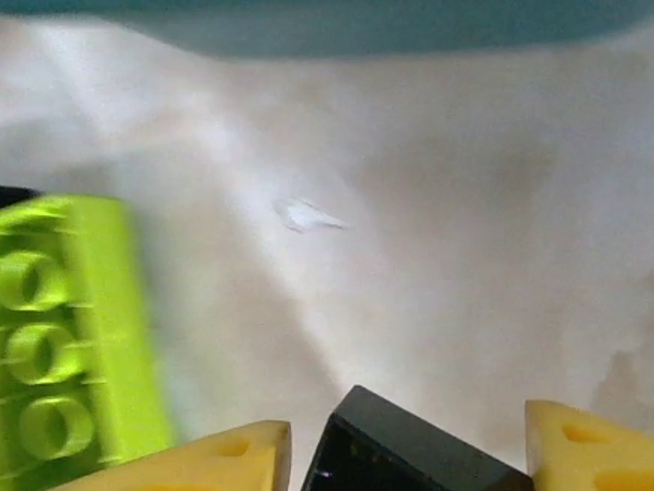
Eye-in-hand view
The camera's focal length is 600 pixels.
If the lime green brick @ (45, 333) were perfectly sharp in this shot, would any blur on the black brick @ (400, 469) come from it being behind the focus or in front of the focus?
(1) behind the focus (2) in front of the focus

2

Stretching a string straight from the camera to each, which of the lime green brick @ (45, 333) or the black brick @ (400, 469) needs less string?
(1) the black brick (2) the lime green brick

1

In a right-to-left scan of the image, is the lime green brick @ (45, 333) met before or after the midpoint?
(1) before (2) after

2

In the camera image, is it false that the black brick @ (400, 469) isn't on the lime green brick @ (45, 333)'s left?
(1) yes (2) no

2

